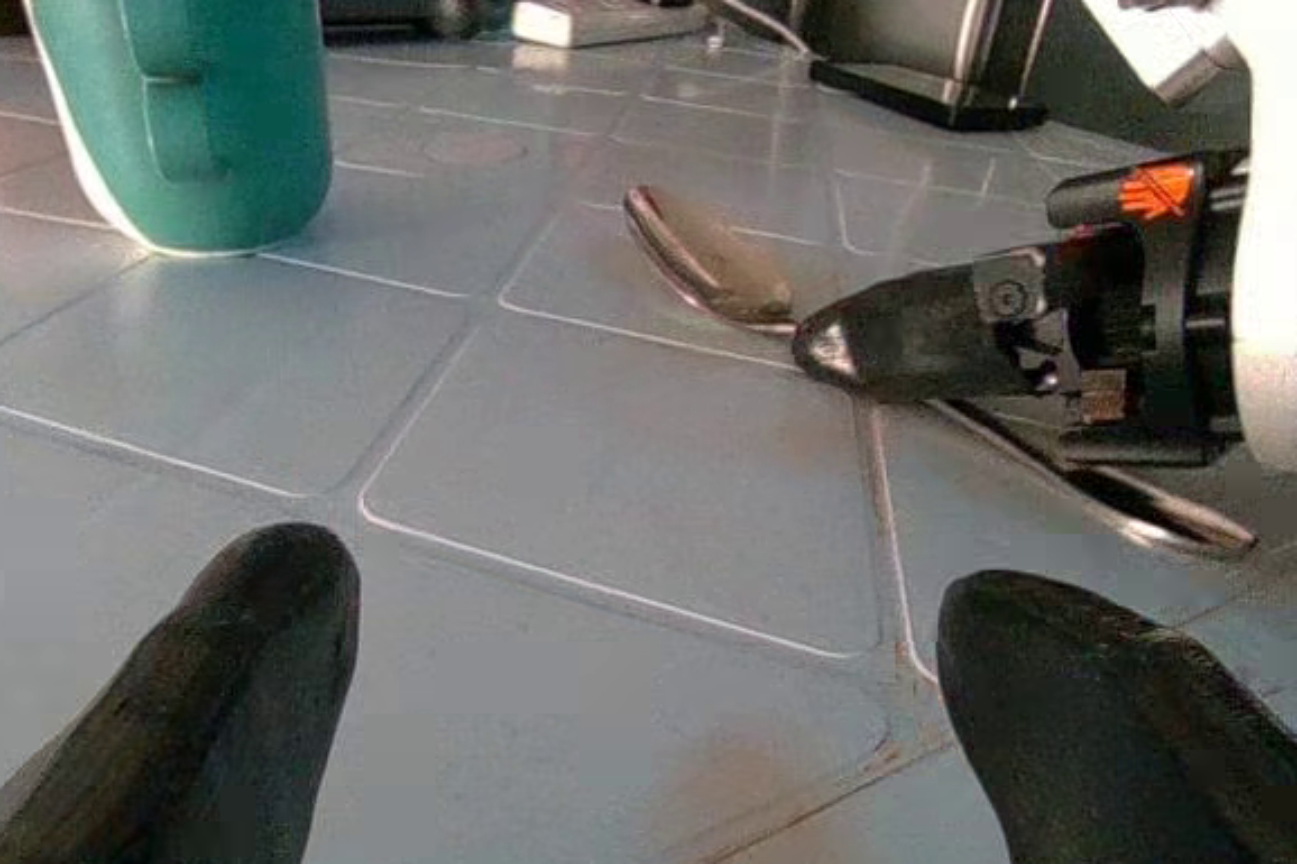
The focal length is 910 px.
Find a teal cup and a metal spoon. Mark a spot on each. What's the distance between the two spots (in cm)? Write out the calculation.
Teal cup: at (187, 95), depth ≈ 23.0 cm
Metal spoon: at (721, 274), depth ≈ 25.8 cm
Difference across the image ≈ 14.6 cm
Depth difference = 25.8 − 23.0 = 2.8 cm
Total distance = √(difference across the image² + depth difference²) = √(14.6² + 2.8²) = 14.9 cm
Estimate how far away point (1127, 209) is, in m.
0.160
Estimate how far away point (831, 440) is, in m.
0.206
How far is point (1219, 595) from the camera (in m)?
0.175
